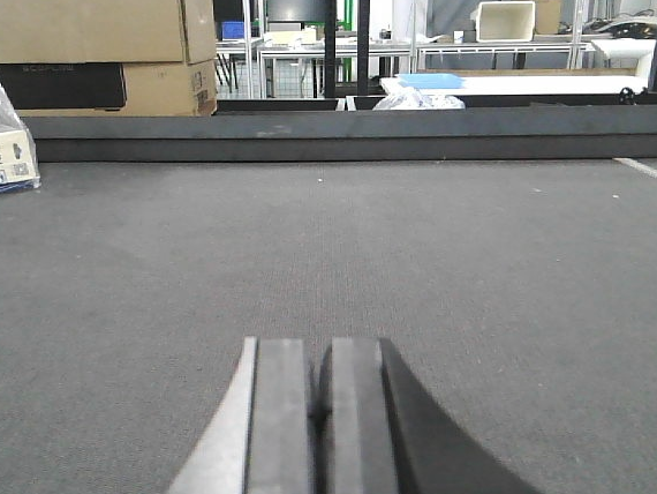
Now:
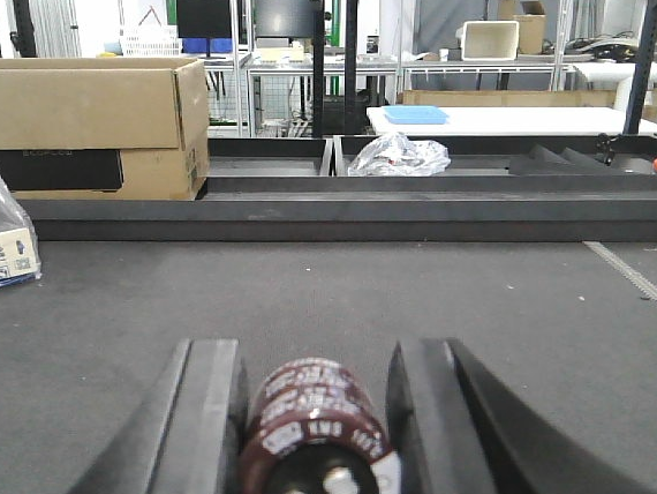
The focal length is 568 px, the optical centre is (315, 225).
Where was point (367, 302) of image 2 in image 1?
[382, 202]
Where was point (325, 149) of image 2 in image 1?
[338, 105]
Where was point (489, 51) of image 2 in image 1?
[504, 32]
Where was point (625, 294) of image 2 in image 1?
out of view
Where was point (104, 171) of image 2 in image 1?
[106, 87]
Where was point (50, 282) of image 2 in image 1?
[48, 189]
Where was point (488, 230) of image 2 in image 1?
[511, 146]
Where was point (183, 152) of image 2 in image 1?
[189, 69]
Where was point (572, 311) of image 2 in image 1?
[606, 205]
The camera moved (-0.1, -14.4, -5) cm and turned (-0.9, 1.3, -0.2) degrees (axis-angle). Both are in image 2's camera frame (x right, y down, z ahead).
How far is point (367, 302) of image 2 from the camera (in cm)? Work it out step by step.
Same point in image 1: (382, 202)
Lens distortion: small
Without the rotation = (382, 202) rotated by (0.9, -1.3, 0.2) degrees = (369, 193)
Disparity in y = 193 - 302 = -109 px
Pixels from centre = 193 - 225 = -32 px
Depth = (focal length · move down - pixels from centre · move ahead) / disparity = (568 · (-14.4) - (-32) · (-5)) / (-109) = (-8179.2 - 160) / (-109) = -8339.2 / (-109) = 76.5 cm
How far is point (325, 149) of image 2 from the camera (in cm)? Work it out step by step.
Same point in image 1: (338, 105)
Lens distortion: small
Without the rotation = (338, 105) rotated by (0.9, -1.3, 0.2) degrees = (326, 96)
Disparity in y = 96 - 149 = -53 px
Pixels from centre = 96 - 225 = -129 px
Depth = (focal length · move down - pixels from centre · move ahead) / disparity = (568 · (-14.4) - (-129) · (-5)) / (-53) = (-8179.2 - 645) / (-53) = -8824.2 / (-53) = 166.5 cm
